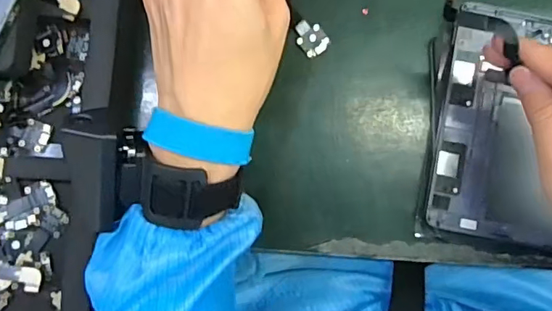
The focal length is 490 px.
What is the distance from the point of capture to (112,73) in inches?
13.87

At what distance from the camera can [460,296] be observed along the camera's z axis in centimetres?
47.7

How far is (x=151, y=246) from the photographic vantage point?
10.98 inches

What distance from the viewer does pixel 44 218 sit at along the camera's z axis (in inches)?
14.77

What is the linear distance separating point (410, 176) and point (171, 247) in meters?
0.184

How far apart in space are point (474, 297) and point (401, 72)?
9.81 inches

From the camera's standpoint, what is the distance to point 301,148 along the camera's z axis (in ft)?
1.227

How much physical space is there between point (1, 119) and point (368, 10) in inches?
11.32

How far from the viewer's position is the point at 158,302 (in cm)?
28.7

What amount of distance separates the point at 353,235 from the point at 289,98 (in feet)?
0.373

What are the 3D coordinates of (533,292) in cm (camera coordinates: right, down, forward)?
(25.9, 13.6, 49.1)

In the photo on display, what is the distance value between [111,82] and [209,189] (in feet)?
0.430

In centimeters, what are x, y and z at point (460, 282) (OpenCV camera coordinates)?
(18.4, 12.5, 48.9)

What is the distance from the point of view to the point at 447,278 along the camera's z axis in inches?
19.32

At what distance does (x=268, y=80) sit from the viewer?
278 millimetres

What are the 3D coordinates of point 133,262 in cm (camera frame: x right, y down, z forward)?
(-7.9, 5.9, 28.6)

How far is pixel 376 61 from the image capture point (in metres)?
0.368

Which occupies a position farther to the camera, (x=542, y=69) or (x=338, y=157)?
(x=338, y=157)

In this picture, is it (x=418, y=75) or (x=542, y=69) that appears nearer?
(x=542, y=69)

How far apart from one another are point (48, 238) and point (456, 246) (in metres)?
0.298

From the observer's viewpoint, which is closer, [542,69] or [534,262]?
[542,69]
